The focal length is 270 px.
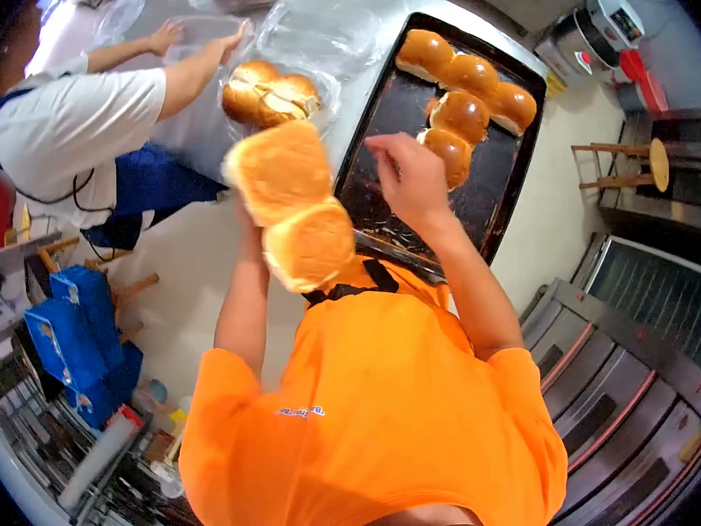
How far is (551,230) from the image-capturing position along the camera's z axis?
2.078 m

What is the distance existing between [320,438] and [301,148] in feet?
1.044

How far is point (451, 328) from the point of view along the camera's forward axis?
1.423 feet

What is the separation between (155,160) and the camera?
59.5 cm

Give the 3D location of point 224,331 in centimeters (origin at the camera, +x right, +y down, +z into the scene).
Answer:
(-22.1, 12.0, 42.7)

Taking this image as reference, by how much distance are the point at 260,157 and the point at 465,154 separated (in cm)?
41.6

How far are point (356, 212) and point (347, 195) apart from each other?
4.5cm

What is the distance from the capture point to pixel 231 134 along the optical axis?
1.779 feet

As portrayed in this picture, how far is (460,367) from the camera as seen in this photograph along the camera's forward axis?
32.1cm

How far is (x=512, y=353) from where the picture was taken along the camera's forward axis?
0.348 metres

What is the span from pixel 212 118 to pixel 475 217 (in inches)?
29.87

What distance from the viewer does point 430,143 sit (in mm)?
504

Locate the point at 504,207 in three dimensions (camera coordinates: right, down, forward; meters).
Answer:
(0.372, -0.132, 0.567)

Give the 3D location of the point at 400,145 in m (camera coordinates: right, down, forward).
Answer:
(0.059, -0.140, 0.299)

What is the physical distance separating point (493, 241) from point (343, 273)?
0.371 m

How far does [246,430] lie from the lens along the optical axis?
207 millimetres

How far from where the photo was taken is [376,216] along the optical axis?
2.001 ft
